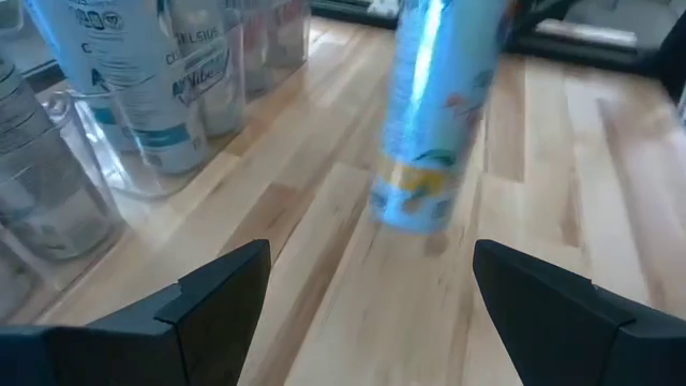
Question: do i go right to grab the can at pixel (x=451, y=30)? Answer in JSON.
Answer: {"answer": true}

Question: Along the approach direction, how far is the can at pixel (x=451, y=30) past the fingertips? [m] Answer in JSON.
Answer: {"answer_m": 0.085}

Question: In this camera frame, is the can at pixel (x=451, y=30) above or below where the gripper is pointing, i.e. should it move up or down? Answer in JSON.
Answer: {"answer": "up"}

